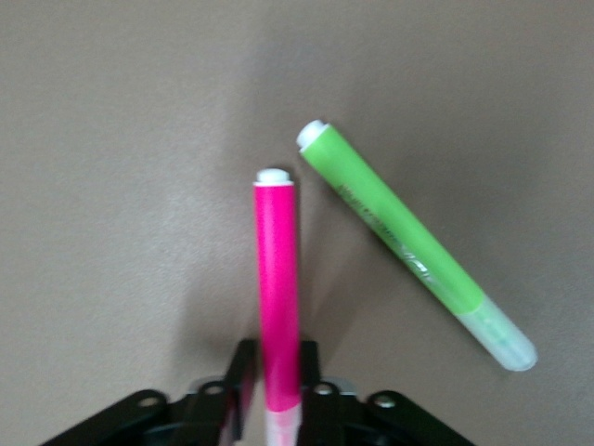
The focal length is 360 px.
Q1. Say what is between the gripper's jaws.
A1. A pink marker

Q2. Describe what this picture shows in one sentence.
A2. A pink marker sits between the black jaws of a gripper, with a green marker lying at an angle to its right on a plain greyish surface.

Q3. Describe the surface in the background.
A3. A plain, greyish-beige surface

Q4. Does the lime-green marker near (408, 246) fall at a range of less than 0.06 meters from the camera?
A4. No

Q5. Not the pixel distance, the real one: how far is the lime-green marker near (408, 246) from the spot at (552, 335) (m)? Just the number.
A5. 0.079

